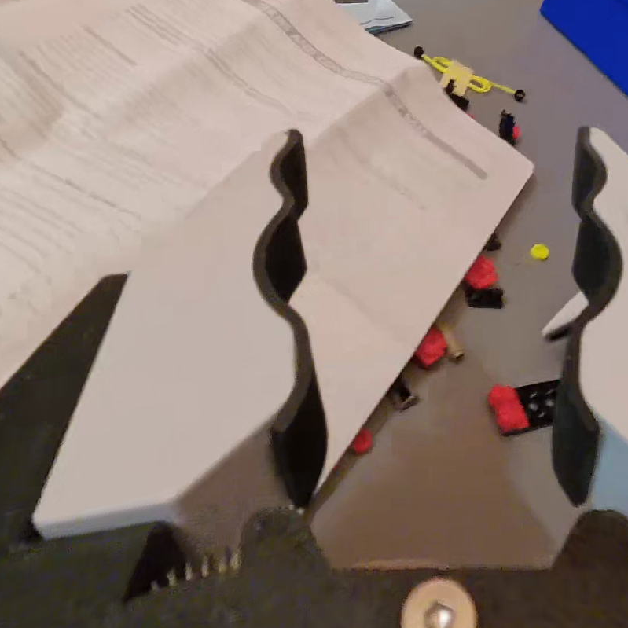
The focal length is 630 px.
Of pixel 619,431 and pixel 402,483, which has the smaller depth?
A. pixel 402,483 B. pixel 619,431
B
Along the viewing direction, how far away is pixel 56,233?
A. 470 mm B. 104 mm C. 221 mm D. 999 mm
C
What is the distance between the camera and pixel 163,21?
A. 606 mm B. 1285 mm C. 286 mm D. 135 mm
C
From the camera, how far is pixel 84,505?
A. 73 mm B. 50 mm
A
